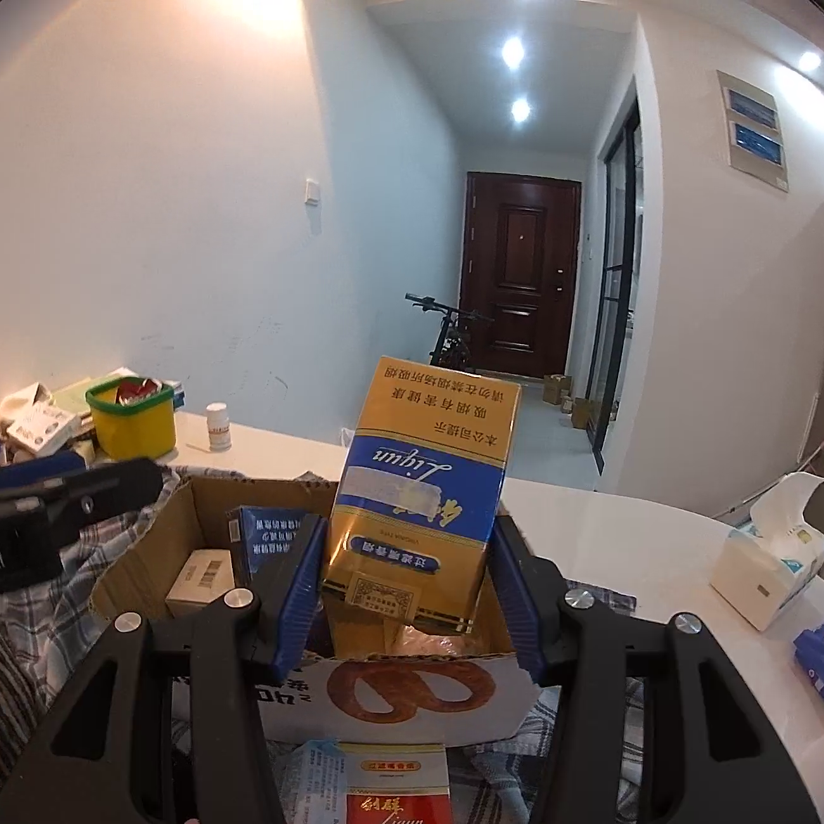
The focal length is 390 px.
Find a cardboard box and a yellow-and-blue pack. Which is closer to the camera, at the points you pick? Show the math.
Cardboard box: at (371, 696), depth ≈ 13.0 cm
Yellow-and-blue pack: at (413, 513), depth ≈ 10.9 cm
Comparison: 10.9 < 13.0
Answer: yellow-and-blue pack
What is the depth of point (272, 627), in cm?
6.9
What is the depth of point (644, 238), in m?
1.276
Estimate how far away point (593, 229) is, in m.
2.794
